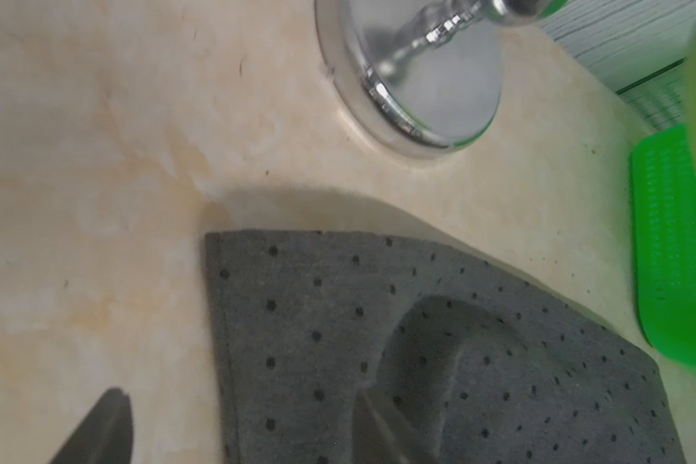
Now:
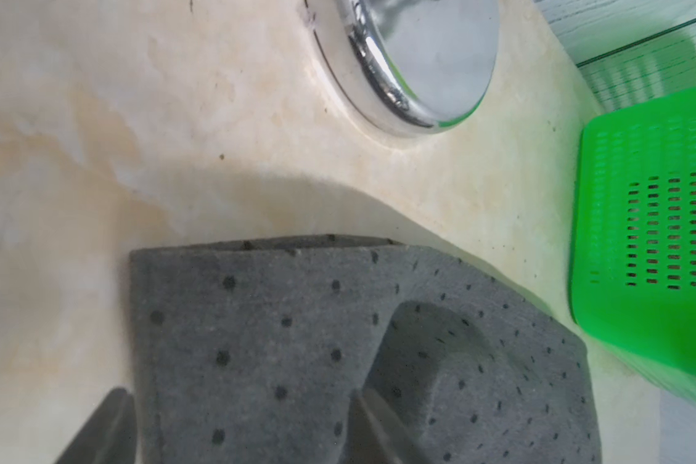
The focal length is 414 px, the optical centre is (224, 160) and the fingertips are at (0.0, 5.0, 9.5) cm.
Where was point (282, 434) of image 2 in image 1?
[319, 366]
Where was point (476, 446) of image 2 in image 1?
[515, 427]
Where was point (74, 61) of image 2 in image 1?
[167, 112]
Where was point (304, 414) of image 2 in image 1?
[335, 353]
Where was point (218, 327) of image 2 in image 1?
[267, 282]
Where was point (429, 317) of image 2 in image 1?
[461, 311]
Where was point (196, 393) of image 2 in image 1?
[253, 328]
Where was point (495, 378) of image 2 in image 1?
[527, 363]
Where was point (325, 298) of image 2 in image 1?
[347, 267]
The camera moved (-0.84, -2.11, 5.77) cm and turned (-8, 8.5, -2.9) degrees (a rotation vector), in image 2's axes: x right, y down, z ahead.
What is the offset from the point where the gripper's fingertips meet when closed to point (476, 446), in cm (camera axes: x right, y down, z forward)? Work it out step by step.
Same point in image 1: (515, 427)
Lens distortion: small
Corrected for the turn = (515, 427) rotated by (8, -8.5, 2.9) degrees = (405, 345)
Disparity in y = 345 - 446 = -101 px
Pixels from centre = 345 - 160 = 185 px
Depth = (focal length * move down - pixels from centre * move ahead) / disparity = (414 * (-2.11) - 185 * 5.77) / (-101) = (-873.54 - 1067.45) / (-101) = -1940.99 / (-101) = 19.2 cm
Right of the camera: about 11.7 cm
Down from the camera: about 12.4 cm
From the fingertips = (right, down, depth) - fingertips = (11.7, 12.4, 19.2) - (0.0, 5.0, 9.5) = (11.7, 7.4, 9.7) cm
Between the fingers? no
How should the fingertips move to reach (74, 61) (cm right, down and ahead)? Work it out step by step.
Same point in image 1: (167, 112)
Lens distortion: small
Corrected for the turn = (167, 112) rotated by (8, -8.5, 2.9) degrees = (104, 45)
Disparity in x = 104 - 74 = 30 px
Pixels from centre = 104 - 224 = -120 px
Depth = (focal length * move right - pixels from centre * move ahead) / disparity = (414 * (-0.84) - (-120) * 5.77) / 30 = (-347.76 - (-692.4)) / 30 = 344.64 / 30 = 11.5 cm
Right of the camera: about -4.2 cm
Down from the camera: about -2.6 cm
From the fingertips = (right, down, depth) - fingertips = (-4.2, -2.6, 11.5) - (0.0, 5.0, 9.5) = (-4.2, -7.6, 2.0) cm
Between the fingers? no
